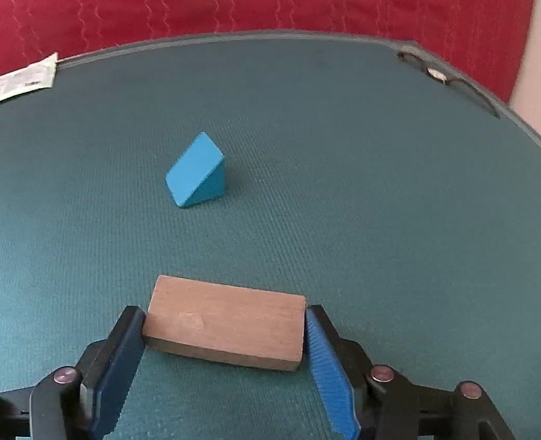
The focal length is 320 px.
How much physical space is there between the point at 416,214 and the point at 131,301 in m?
0.173

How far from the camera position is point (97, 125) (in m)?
0.227

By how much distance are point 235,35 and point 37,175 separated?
344 millimetres

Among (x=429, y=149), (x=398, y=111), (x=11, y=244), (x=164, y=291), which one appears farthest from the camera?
(x=398, y=111)

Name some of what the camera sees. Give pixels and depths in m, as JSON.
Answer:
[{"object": "blue wedge", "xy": [196, 170], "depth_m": 0.172}]

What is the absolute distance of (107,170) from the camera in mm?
191

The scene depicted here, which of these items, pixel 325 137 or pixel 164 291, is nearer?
pixel 164 291

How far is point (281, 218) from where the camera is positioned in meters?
0.177

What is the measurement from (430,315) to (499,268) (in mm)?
75

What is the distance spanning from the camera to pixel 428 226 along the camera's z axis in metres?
0.185

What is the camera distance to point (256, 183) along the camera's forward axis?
0.194 metres

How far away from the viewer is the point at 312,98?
0.281 m

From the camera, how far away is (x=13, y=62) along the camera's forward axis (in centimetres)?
32.0

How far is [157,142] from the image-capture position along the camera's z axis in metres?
0.215

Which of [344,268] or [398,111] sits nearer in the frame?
[344,268]

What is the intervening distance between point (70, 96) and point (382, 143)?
29.7 centimetres

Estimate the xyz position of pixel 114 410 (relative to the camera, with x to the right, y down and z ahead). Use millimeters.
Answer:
(-41, 53, 70)

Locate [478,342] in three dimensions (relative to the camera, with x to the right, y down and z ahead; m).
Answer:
(0.111, 0.061, 0.134)
